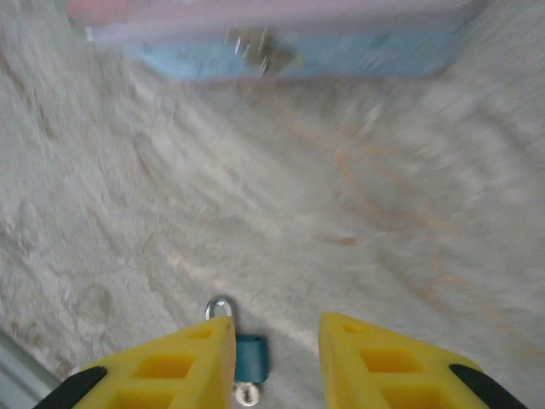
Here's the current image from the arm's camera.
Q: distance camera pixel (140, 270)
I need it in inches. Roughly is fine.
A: 9 in, roughly.
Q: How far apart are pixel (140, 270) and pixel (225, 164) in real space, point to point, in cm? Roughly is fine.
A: Straight line: 10 cm.
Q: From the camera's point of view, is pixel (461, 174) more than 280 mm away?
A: No
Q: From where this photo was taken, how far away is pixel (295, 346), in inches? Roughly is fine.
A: Close to 8 in.
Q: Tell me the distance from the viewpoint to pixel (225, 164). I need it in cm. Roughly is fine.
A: About 21 cm.
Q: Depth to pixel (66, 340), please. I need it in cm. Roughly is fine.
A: 25 cm, roughly.
